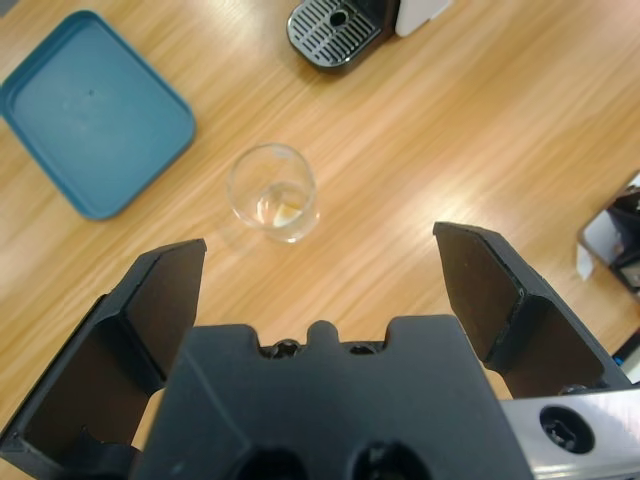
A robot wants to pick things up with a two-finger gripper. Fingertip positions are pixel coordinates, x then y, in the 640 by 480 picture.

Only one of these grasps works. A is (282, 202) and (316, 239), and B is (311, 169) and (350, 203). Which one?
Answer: A

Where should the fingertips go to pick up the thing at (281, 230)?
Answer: [[294, 208], [315, 227]]

